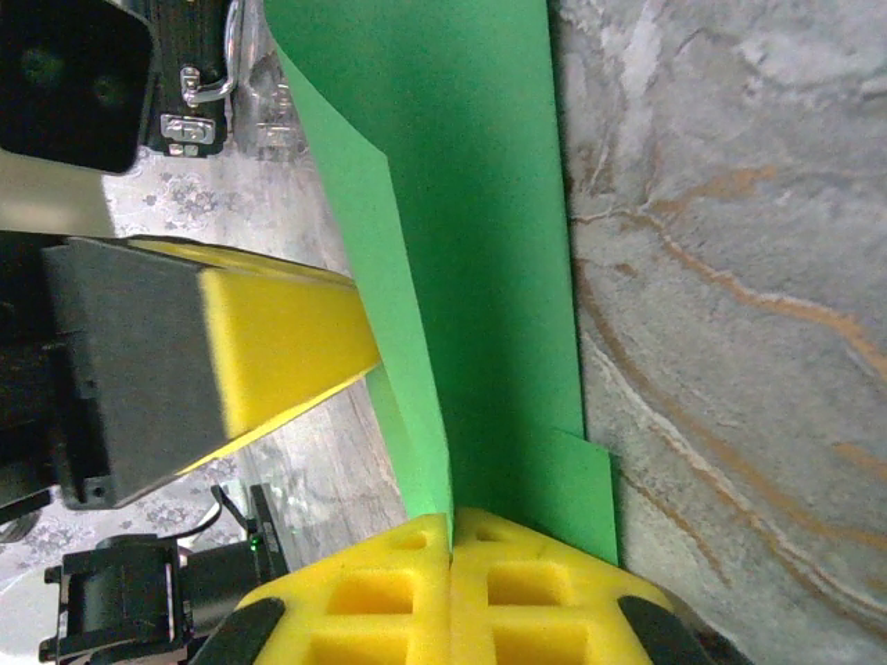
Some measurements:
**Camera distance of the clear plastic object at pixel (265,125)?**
313 millimetres

